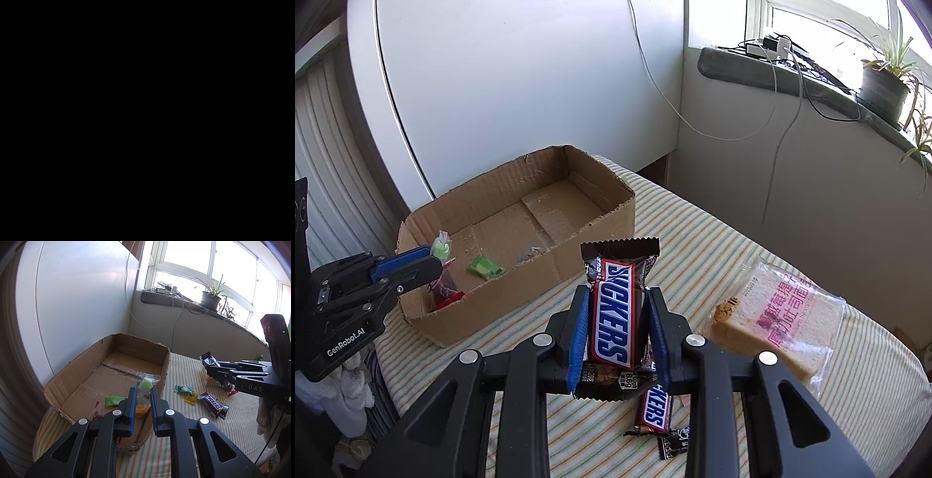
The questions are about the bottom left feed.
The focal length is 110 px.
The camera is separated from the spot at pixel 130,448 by 9 centimetres.
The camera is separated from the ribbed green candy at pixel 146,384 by 12 centimetres.
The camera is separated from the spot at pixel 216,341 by 65 centimetres.
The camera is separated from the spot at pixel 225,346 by 65 centimetres.
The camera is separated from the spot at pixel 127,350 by 33 centimetres.
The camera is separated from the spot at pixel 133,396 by 10 centimetres.
